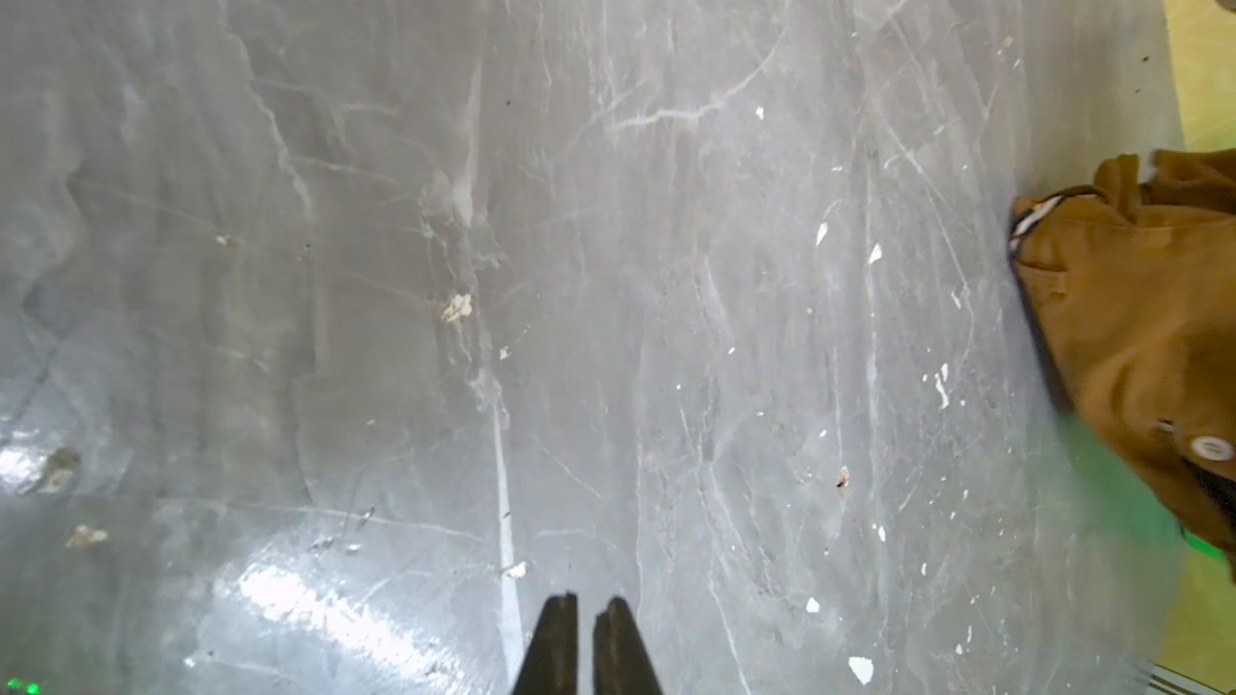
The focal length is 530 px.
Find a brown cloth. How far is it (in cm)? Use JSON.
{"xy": [1177, 275], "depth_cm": 29.1}
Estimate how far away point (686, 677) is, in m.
0.214
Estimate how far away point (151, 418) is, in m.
0.121
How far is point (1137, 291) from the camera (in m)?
0.304
